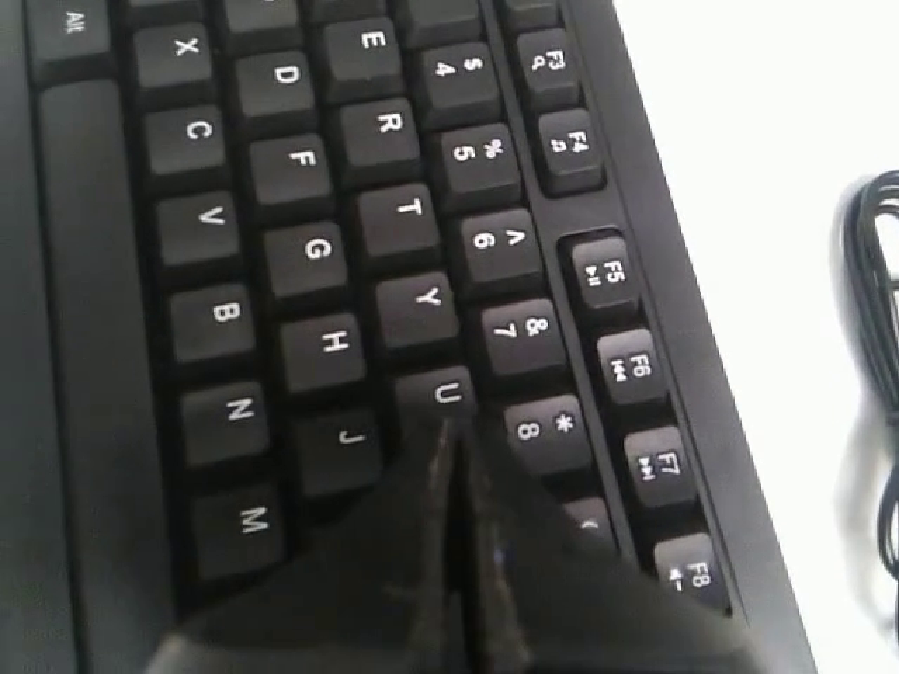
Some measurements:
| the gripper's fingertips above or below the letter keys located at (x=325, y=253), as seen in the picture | below |
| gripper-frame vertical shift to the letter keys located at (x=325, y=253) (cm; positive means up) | 3.7 |
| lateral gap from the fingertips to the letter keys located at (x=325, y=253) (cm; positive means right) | -2.5 |
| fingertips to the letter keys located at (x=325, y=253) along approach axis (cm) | 2.8 |
